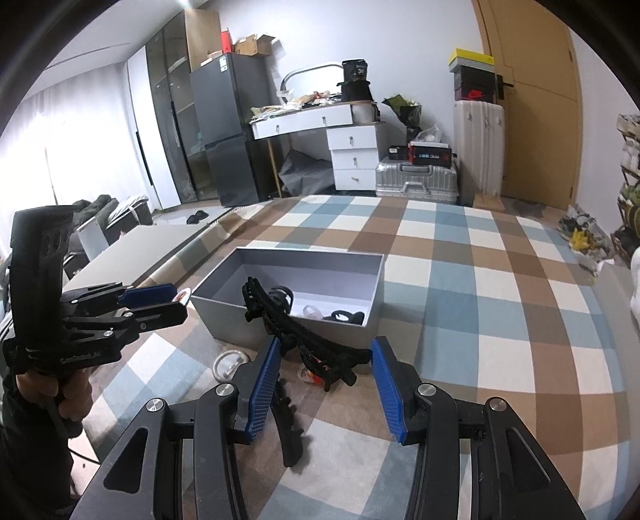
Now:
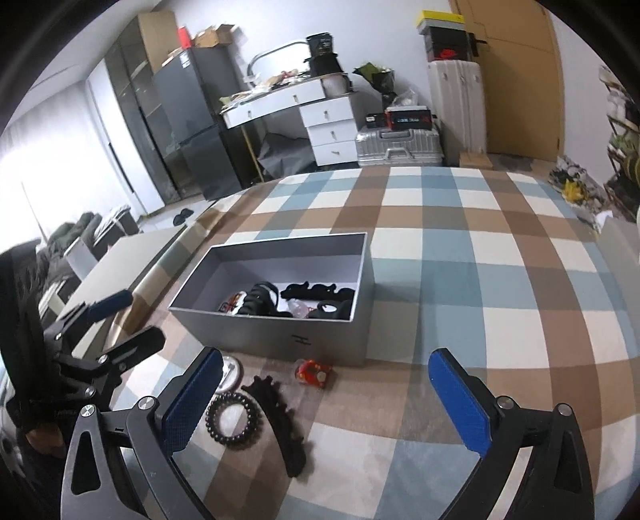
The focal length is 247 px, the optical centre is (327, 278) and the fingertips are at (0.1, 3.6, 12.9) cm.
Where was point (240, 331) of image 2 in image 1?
[254, 328]
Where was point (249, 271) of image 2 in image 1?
[267, 275]
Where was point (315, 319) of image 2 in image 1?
[329, 324]
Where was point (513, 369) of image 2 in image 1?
[502, 390]
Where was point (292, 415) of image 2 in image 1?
[294, 410]
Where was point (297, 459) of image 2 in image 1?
[295, 450]
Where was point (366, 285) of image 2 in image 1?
[377, 302]
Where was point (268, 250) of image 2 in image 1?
[288, 259]
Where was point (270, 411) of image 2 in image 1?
[274, 404]
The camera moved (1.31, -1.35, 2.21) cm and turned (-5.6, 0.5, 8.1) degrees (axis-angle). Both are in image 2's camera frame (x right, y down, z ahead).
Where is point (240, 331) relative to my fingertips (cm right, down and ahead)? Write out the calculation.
In image 1: (254, 328)
Lens distortion: too large to triangulate
Depth by eye ≈ 19.1 cm
Right of the camera ≈ -7.1 cm
Down from the camera ≈ 4.4 cm
From the fingertips = (right, down, depth) − fingertips = (-7.1, 4.4, 19.1) − (0.1, 3.6, 12.9) = (-7.2, 0.8, 6.2) cm
Is that point where the fingertips would close? no
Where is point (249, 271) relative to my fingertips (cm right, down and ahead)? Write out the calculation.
In image 1: (267, 275)
Lens distortion: too large to triangulate
Depth by eye ≈ 28.3 cm
Right of the camera ≈ -9.2 cm
Down from the camera ≈ -0.8 cm
From the fingertips = (right, down, depth) − fingertips = (-9.2, -0.8, 28.3) − (0.1, 3.6, 12.9) = (-9.3, -4.4, 15.4) cm
Is that point where the fingertips would close? no
